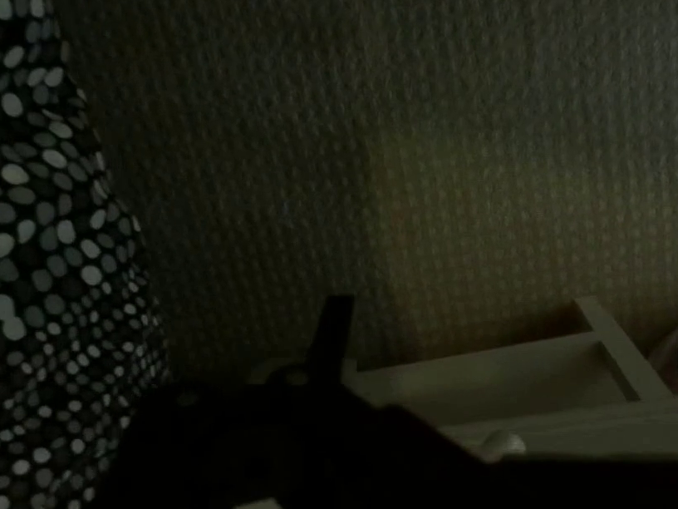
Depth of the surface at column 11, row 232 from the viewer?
0.22 m.

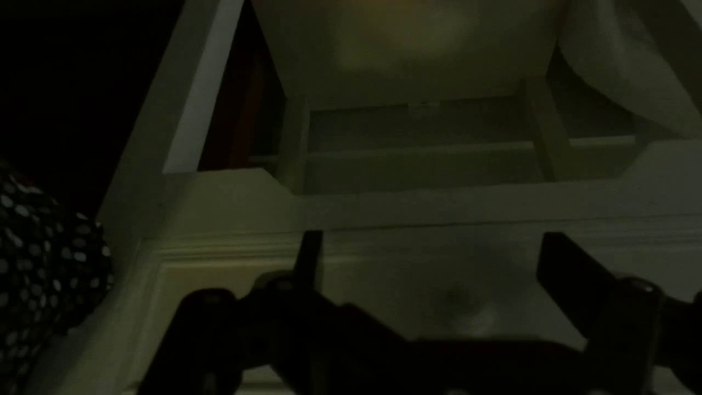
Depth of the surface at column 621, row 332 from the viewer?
0.09 m.

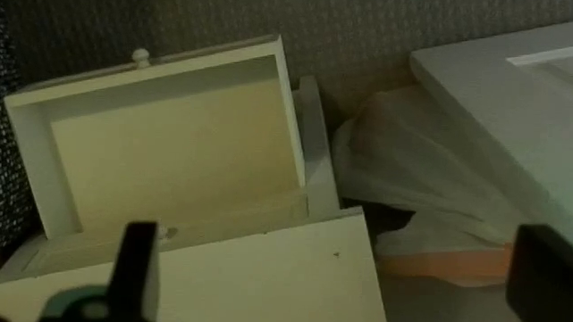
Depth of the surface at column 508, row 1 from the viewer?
1.14 m.

